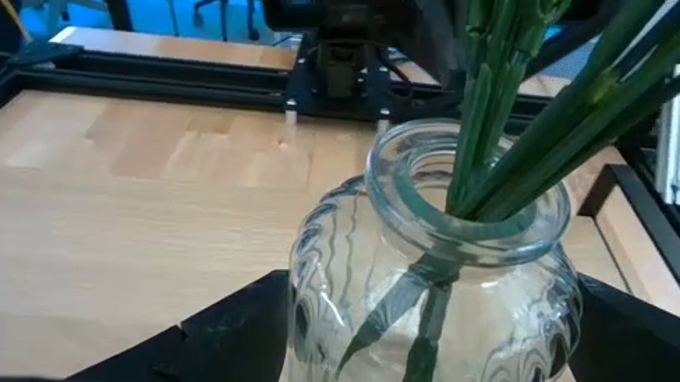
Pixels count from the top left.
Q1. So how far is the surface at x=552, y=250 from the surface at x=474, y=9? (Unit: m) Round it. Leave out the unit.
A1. 0.05

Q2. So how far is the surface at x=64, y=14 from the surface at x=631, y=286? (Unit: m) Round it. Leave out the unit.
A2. 2.64

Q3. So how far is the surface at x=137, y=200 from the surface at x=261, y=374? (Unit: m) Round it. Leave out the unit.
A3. 0.15

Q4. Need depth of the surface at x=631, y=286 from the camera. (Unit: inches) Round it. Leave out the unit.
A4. 15

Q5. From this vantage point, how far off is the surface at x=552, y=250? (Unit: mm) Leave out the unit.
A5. 86

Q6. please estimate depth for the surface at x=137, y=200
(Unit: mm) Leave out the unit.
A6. 208

